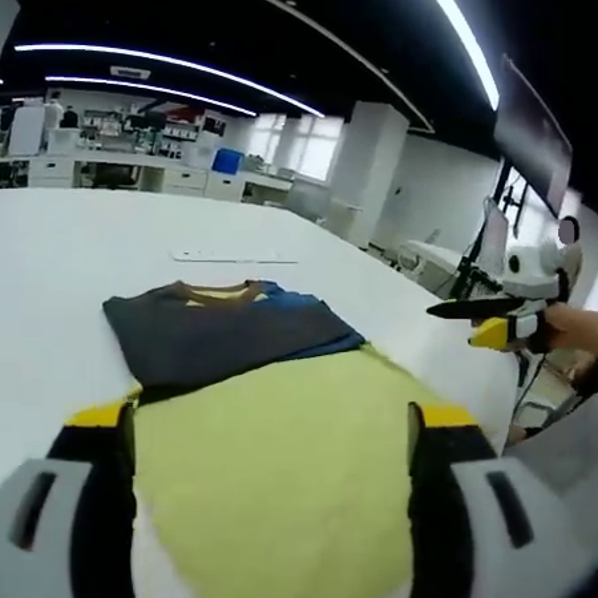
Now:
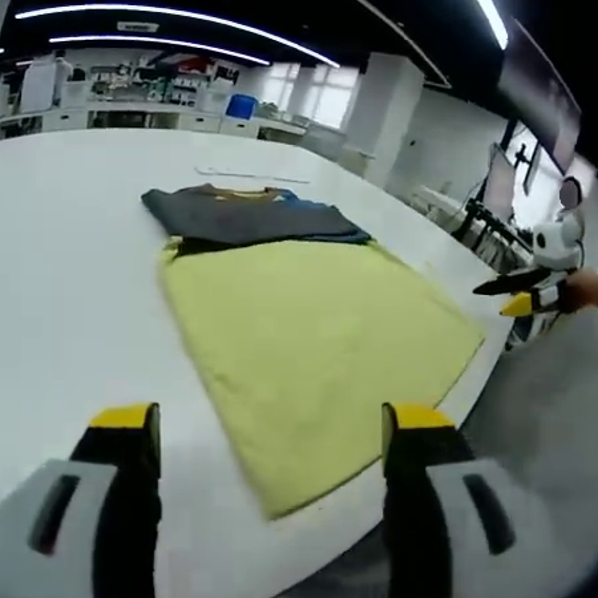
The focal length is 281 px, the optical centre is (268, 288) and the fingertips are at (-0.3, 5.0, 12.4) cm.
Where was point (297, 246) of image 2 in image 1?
[279, 369]
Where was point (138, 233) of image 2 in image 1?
[96, 355]
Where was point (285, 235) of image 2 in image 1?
[265, 360]
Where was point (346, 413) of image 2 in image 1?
[332, 585]
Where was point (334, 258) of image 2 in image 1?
[322, 380]
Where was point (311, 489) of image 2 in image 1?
out of view
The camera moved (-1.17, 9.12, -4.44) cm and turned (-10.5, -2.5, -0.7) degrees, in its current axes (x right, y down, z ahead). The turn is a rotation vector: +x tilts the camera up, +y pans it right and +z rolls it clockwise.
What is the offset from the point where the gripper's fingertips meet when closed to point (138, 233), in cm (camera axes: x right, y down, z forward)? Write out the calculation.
In image 1: (96, 355)
Lens distortion: too large to triangulate
Depth by eye ≈ 29.2 cm
Right of the camera ≈ -14.7 cm
Down from the camera ≈ -6.3 cm
Offset = (right, down, depth) − fingertips = (-14.7, -6.3, 29.2) − (-0.3, 5.0, 12.4) = (-14.4, -11.3, 16.8) cm
Between the fingers? no
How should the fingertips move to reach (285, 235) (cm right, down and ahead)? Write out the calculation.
In image 1: (265, 360)
Lens distortion: small
Corrected for the turn = (265, 360) rotated by (10.5, 2.5, 0.7) degrees = (277, 307)
Parallax in y = 307 − 235 = 72 px
Pixels from centre = 307 − 288 = 19 px
Depth = (focal length × move down − pixels from centre × move ahead) / parallax = (281 × 9.12 − 19 × (-4.44)) / 72 = (2562.72 − (-84.36)) / 72 = 2647.08 / 72 = 36.8 cm
Right of the camera = (x − centre x) × depth / focal length = (285 − 268) × 36.8 / 281 = 2.2 cm
Down from the camera = (y − centre y) × depth / focal length = (235 − 288) × 36.8 / 281 = -6.9 cm
Offset = (right, down, depth) − fingertips = (2.2, -6.9, 36.8) − (-0.3, 5.0, 12.4) = (2.5, -11.9, 24.4) cm
Between the fingers? no
